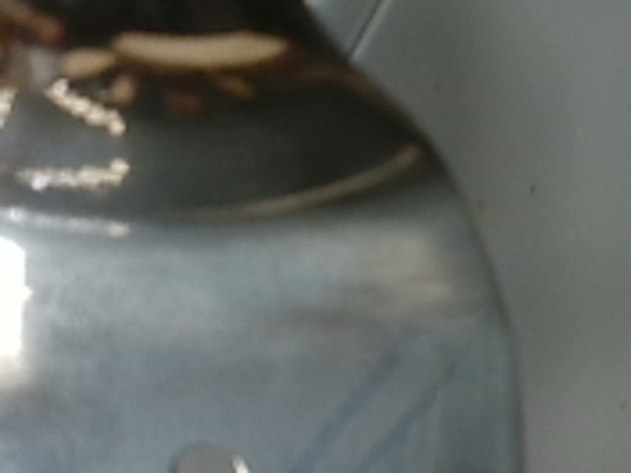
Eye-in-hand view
Operator: More than 7.9 cm between the camera and point (x=428, y=51)?
Robot: yes
Operator: Please tell me the depth of point (x=543, y=198) as seen from the camera.
Robot: approximately 15.6 cm
Operator: Measure point (x=571, y=163) to point (x=543, y=198), straight line.
Robot: approximately 0.7 cm
Operator: What distance separates point (x=553, y=324) from the camera?
Robot: approximately 16.0 cm
Operator: So how far away from us is point (x=579, y=385) in this picture?
Robot: approximately 16.2 cm
Operator: Compute the depth of point (x=571, y=163) in camera coordinates.
Robot: approximately 15.5 cm
